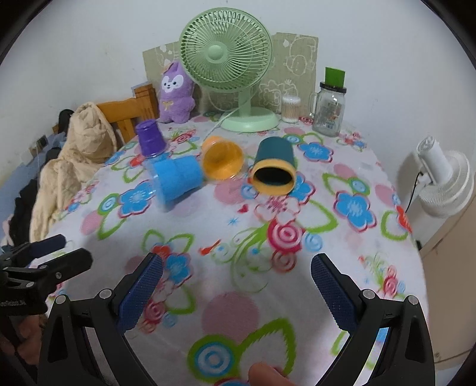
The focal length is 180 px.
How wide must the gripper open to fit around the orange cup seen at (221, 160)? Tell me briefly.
It's about 2.9 in across.
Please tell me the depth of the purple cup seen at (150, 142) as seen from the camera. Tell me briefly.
The camera is 14.4 in from the purple cup seen at (150, 142).
